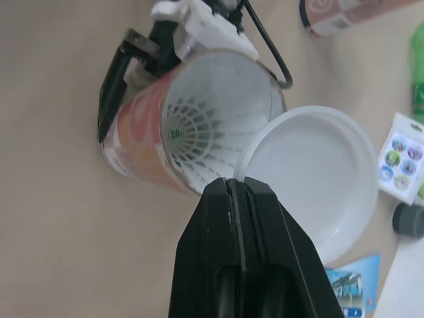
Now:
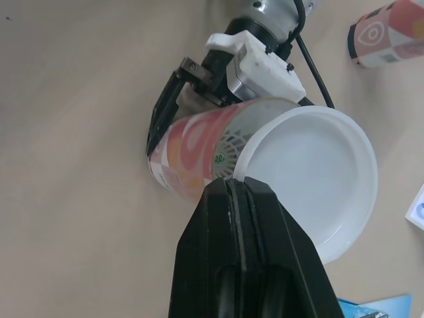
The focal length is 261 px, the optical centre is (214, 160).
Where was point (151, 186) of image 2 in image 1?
[108, 175]
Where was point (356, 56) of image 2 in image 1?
[309, 24]
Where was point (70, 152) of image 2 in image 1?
[7, 146]
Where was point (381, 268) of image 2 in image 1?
hidden
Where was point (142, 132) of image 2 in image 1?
[91, 118]
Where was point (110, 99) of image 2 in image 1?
[48, 83]
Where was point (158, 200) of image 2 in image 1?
[118, 189]
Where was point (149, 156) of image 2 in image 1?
[102, 142]
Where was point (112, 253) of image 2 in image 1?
[73, 252]
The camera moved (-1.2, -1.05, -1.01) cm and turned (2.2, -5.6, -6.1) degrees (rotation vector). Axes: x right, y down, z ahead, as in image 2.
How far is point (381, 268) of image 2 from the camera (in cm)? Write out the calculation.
Match in image 1: hidden, so can't triangulate
Depth ≈ 38.4 cm
